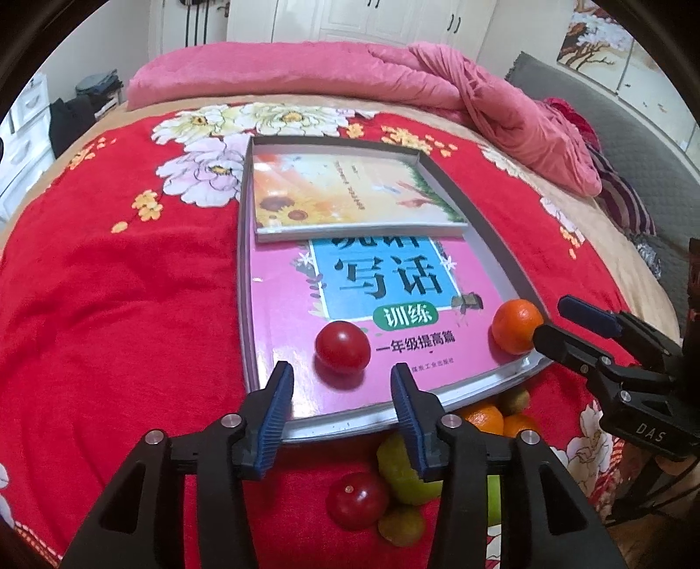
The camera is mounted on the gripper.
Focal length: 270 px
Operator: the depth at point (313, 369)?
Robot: I'd say 15.0 cm.
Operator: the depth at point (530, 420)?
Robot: I'd say 13.6 cm.
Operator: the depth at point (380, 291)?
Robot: I'd say 19.2 cm.
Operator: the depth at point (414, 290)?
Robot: I'd say 19.9 cm.
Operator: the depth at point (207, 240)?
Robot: I'd say 18.3 cm.
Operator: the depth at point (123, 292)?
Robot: I'd say 15.3 cm.
